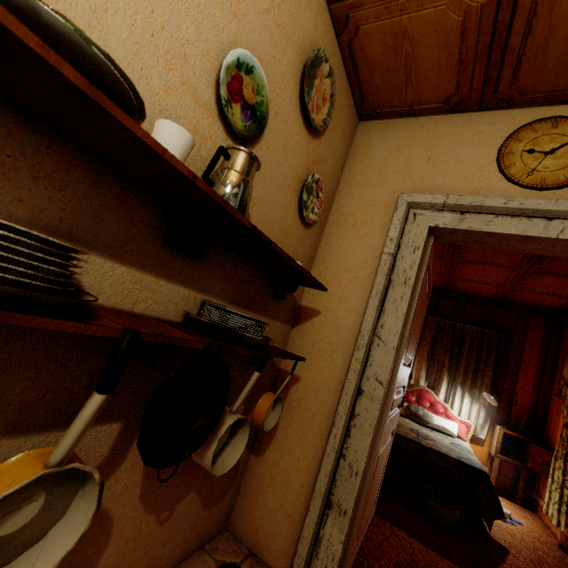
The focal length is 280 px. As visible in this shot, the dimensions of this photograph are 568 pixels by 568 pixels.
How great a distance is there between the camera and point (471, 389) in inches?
186

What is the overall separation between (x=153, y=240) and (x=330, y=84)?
54.8 inches

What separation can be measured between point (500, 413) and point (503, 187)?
4540 millimetres

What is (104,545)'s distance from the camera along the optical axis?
3.35ft

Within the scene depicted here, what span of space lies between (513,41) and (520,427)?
5.07m

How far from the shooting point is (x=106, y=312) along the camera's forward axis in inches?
30.1

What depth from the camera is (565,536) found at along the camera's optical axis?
121 inches

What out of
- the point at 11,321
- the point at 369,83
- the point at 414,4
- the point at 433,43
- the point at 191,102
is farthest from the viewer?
the point at 369,83

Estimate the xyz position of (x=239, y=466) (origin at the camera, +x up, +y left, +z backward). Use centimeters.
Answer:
(-110, 27, -172)

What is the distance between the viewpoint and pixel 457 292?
5.31 meters

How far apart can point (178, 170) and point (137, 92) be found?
0.52 feet

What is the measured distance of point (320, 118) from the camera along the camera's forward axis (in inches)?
63.9

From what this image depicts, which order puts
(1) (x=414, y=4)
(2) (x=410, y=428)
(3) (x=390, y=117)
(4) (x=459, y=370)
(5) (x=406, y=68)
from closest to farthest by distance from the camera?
(1) (x=414, y=4) < (5) (x=406, y=68) < (3) (x=390, y=117) < (2) (x=410, y=428) < (4) (x=459, y=370)

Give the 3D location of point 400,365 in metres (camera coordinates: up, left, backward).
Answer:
(-0.49, -0.70, -1.70)

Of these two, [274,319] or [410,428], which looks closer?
[274,319]

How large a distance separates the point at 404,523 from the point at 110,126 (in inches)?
133

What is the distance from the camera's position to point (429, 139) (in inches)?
73.6

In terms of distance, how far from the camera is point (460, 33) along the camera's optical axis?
4.66ft

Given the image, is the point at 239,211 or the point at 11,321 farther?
the point at 239,211

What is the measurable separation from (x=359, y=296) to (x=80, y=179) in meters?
1.49

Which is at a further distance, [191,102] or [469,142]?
[469,142]

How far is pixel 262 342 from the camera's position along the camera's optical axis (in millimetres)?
1077

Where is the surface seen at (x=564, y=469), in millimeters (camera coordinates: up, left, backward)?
(-2025, -3050, -3094)
